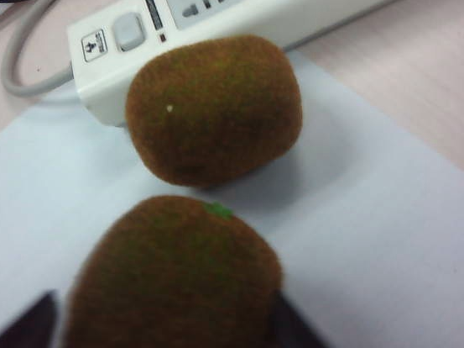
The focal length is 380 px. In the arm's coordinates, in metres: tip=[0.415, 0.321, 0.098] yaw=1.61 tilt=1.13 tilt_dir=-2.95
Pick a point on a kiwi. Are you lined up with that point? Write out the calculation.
Kiwi: pixel (179, 276)
Going straight down, the gripper lands at: (164, 293)
Gap right in the picture ~ 0.007 m
Gap up in the picture ~ 0.003 m
Picture right, in the arm's axes = (cos(yaw), sin(yaw)) = (cos(1.61), sin(1.61)) = (-0.039, 0.999)
Picture up, in the arm's axes = (-sin(yaw), cos(yaw)) = (-0.999, -0.039)
Move = gap right * picture right + gap up * picture up = 0.007 * (-0.039, 0.999) + 0.003 * (-0.999, -0.039) = (-0.003, 0.007) m
New position = tip + move = (0.415, 0.321) + (-0.003, 0.007) = (0.412, 0.328) m
Distance to move = sqrt((-0.003)**2 + 0.007**2) = 0.008 m
Lined up (within 0.02 m)? 0.008 < 0.02, so yes
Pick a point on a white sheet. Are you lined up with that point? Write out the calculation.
White sheet: pixel (360, 208)
Going straight down, the gripper lands at: (164, 293)
Gap right in the picture ~ 0.055 m
Gap up in the picture ~ 0.041 m
Picture right, in the arm's axes = (cos(yaw), sin(yaw)) = (cos(1.61), sin(1.61)) = (-0.039, 0.999)
Picture up, in the arm's axes = (-sin(yaw), cos(yaw)) = (-0.999, -0.039)
Move = gap right * picture right + gap up * picture up = 0.055 * (-0.039, 0.999) + 0.041 * (-0.999, -0.039) = (-0.043, 0.053) m
New position = tip + move = (0.415, 0.321) + (-0.043, 0.053) = (0.372, 0.374) m
Distance to move = sqrt((-0.043)**2 + 0.053**2) = 0.068 m
Lined up (within 0.02 m)? 0.068 >= 0.02, so no
